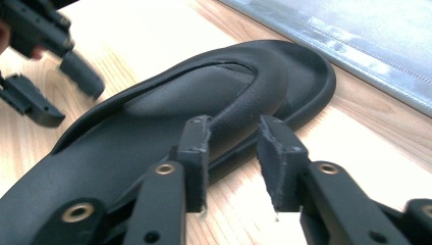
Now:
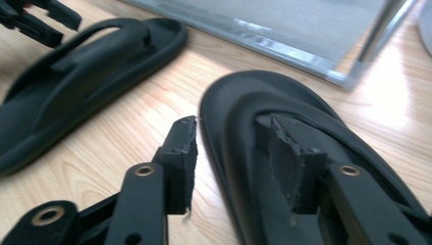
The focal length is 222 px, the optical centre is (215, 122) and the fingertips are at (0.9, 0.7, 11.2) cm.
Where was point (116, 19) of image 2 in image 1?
[239, 50]
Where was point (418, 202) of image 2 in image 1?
out of view
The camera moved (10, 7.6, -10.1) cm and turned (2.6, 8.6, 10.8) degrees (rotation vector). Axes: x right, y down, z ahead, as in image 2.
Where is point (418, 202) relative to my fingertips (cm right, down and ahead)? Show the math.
In image 1: out of view, so can't triangulate
Estimated depth ≈ 13.6 cm
Right of the camera = (x − centre x) × depth / focal length = (418 − 215) × 13.6 / 222 = 12.4 cm
Down from the camera = (y − centre y) × depth / focal length = (202 − 122) × 13.6 / 222 = 4.9 cm
From the fingertips = (right, down, depth) − fingertips = (12.4, 4.9, 13.6) − (0.9, 0.7, 11.2) = (11.5, 4.2, 2.4) cm
Between the fingers? no
